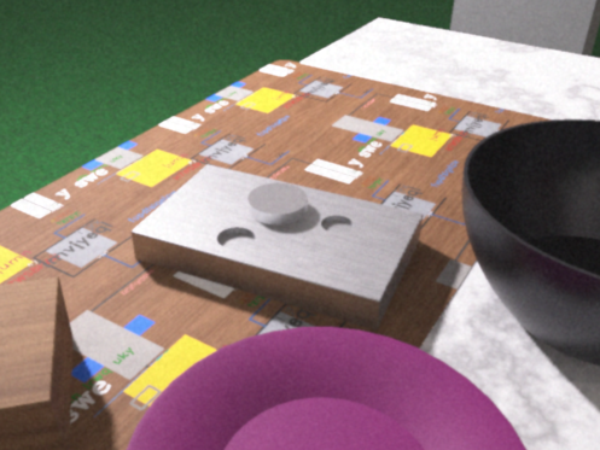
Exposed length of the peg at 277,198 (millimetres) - 8 mm
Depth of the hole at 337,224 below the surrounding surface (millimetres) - 4 mm
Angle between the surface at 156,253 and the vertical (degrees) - 0°
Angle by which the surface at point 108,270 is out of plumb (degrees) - 90°
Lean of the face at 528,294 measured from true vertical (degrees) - 19°
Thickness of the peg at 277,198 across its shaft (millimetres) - 38 mm
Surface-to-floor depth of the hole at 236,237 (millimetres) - 4 mm
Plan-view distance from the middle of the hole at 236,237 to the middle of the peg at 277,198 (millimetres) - 41 mm
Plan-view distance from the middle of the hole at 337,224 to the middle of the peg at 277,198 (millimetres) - 41 mm
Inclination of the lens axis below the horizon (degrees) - 34°
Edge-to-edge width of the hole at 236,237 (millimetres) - 23 mm
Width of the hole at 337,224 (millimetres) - 20 mm
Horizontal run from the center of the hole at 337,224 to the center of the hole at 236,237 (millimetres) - 64 mm
